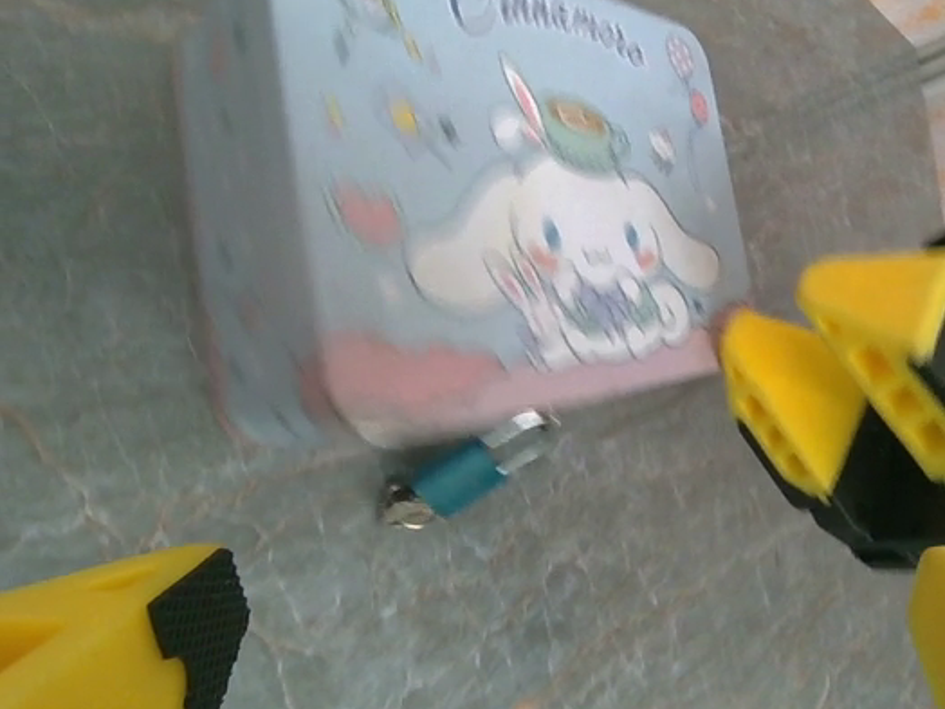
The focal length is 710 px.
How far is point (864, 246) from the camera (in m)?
0.536
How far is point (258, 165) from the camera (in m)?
0.162
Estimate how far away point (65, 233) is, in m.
0.182
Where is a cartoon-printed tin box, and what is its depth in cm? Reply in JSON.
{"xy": [462, 197], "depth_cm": 17.6}
